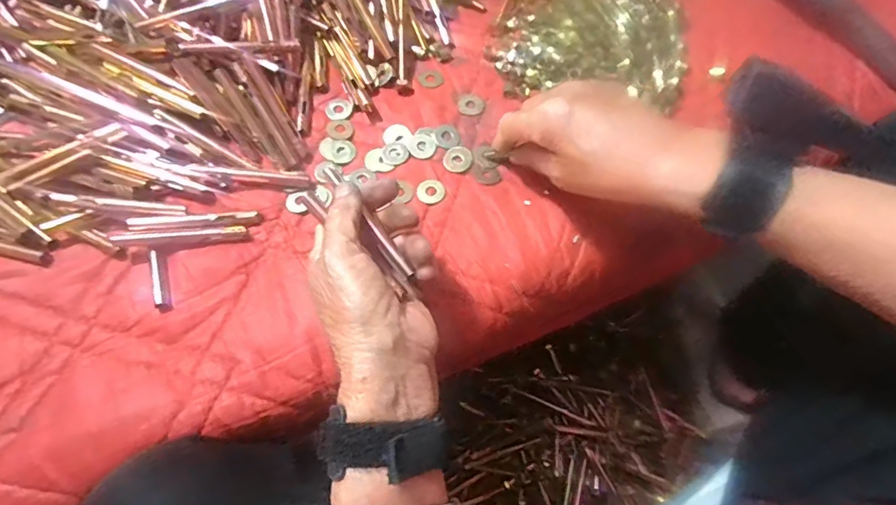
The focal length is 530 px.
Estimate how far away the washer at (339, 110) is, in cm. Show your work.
Edge pixels: (324, 109), (353, 109)
True size ~ 2.5 cm
Apparent size = 353 - 324 = 29 px
Depth = focal length * true size / apparent size = 530 * 2.5 / 29 = 45.7 cm
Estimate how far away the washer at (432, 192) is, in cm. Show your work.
Edge pixels: (416, 192), (445, 192)
True size ~ 2.3 cm
Apparent size = 445 - 416 = 29 px
Depth = focal length * true size / apparent size = 530 * 2.3 / 29 = 42.0 cm
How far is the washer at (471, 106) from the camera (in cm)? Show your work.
Edge pixels: (456, 104), (485, 104)
True size ~ 2.4 cm
Apparent size = 485 - 456 = 29 px
Depth = focal length * true size / apparent size = 530 * 2.4 / 29 = 43.9 cm
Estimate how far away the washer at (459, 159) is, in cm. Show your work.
Edge pixels: (442, 159), (473, 159)
True size ~ 2.5 cm
Apparent size = 473 - 442 = 31 px
Depth = focal length * true size / apparent size = 530 * 2.5 / 31 = 42.7 cm
